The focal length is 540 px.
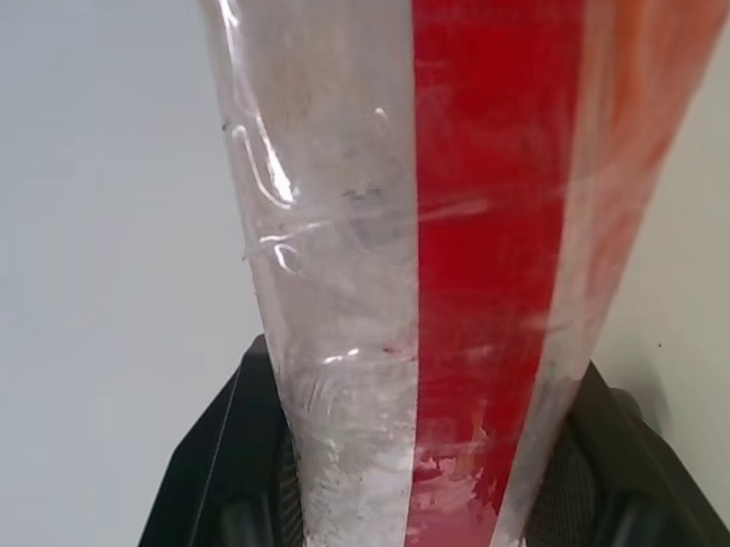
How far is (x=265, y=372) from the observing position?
7.2 centimetres

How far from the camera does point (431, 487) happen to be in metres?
0.067

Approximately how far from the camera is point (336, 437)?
0.214ft

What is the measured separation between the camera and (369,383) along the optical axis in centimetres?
6.2

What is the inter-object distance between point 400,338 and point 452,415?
0.011 meters

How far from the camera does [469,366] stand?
0.199 ft

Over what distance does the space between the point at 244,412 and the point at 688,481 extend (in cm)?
5.4

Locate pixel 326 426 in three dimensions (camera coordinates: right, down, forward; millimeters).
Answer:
(-5, 19, 65)

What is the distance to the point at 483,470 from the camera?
66 millimetres

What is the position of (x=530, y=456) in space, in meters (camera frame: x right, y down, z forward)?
(0.021, 0.023, 0.067)

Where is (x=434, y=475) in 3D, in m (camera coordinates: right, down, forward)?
(0.009, 0.025, 0.066)

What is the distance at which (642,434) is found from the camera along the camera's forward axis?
0.211 feet

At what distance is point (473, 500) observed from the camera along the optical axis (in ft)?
0.224

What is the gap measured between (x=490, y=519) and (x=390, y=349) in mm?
30

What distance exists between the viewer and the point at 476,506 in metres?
0.069
